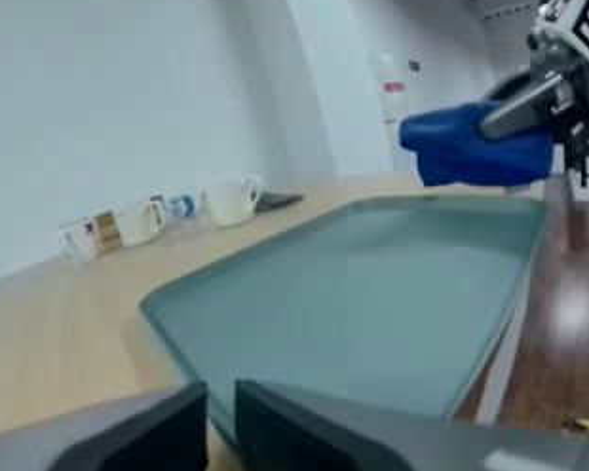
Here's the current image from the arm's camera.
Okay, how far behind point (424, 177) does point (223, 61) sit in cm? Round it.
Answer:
74
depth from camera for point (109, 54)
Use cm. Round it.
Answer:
75
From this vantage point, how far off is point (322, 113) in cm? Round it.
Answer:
112
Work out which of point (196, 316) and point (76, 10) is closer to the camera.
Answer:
point (196, 316)
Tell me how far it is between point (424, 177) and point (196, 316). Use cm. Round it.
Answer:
28
